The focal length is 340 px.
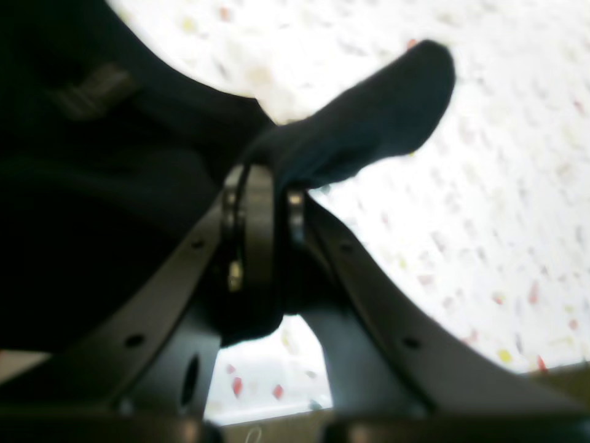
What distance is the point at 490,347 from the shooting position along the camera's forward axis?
285 mm

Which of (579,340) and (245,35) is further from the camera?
(579,340)

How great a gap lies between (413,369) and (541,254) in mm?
309

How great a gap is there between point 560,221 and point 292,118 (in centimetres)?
24.7

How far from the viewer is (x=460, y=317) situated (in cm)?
27.6

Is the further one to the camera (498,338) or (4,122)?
(498,338)

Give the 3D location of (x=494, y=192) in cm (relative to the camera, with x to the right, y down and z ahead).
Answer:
(15.9, -2.4, 28.3)

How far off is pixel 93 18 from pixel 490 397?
0.794 feet

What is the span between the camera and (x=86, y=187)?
169 millimetres

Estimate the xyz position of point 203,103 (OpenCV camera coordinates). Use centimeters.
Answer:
(-5.6, -7.1, 19.9)

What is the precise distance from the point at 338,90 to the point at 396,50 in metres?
0.06

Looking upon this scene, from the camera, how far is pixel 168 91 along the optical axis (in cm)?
19.2

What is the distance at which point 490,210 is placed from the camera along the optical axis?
283 millimetres

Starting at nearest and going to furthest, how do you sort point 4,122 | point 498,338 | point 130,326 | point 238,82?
1. point 130,326
2. point 4,122
3. point 238,82
4. point 498,338

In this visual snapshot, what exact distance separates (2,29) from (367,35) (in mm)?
226

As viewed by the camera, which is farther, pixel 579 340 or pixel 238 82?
pixel 579 340

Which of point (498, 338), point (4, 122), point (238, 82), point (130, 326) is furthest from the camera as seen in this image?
point (498, 338)

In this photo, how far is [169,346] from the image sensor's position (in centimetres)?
5.8

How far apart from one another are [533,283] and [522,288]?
0.49 inches

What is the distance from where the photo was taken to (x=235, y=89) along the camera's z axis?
8.78 inches

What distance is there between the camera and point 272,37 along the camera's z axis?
0.752ft

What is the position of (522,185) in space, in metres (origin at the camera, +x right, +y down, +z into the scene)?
(0.186, -0.030, 0.291)

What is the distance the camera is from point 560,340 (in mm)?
305
